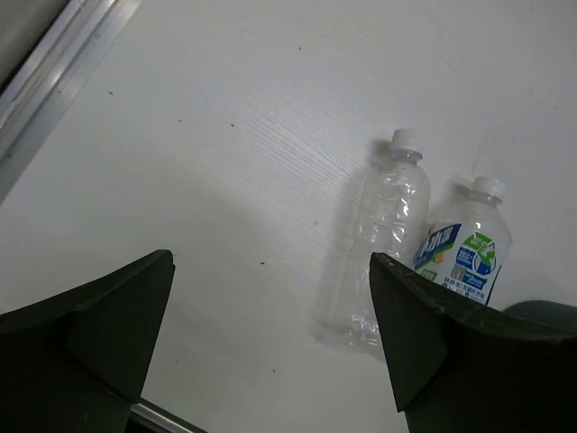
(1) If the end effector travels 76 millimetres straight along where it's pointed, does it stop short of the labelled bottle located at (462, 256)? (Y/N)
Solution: Y
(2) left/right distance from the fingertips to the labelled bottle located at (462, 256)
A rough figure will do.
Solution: 169 millimetres right
